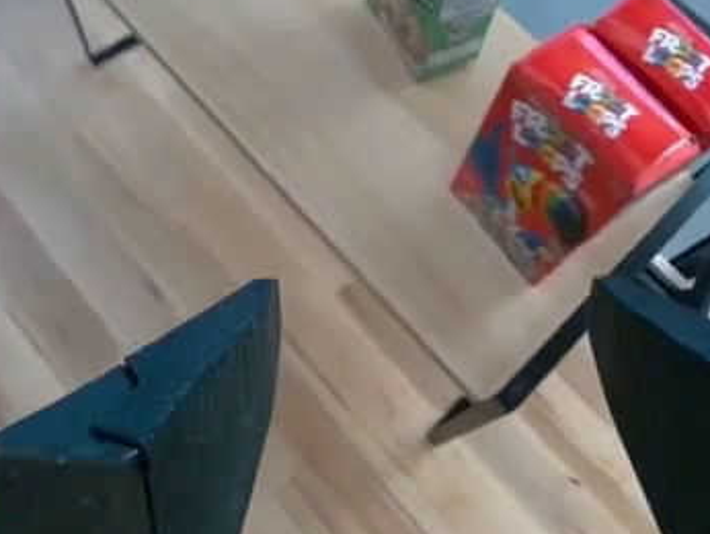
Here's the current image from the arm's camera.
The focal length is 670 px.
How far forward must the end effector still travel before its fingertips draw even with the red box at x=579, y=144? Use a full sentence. For the fingertips to be even with the red box at x=579, y=144, the arm must advance 16.5 centimetres.
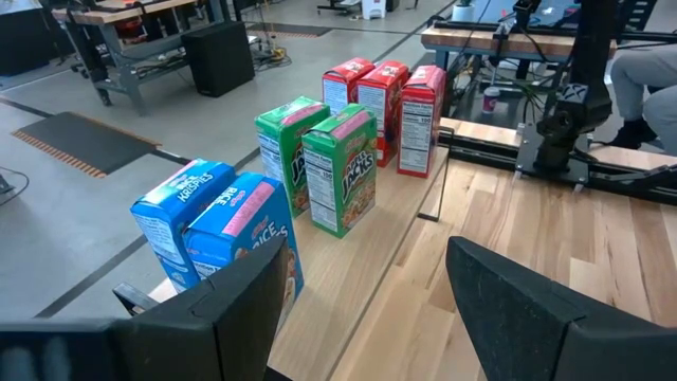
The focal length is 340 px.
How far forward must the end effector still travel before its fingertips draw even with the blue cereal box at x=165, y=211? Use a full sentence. For the fingertips to be even with the blue cereal box at x=165, y=211, the arm must advance 12.2 centimetres.
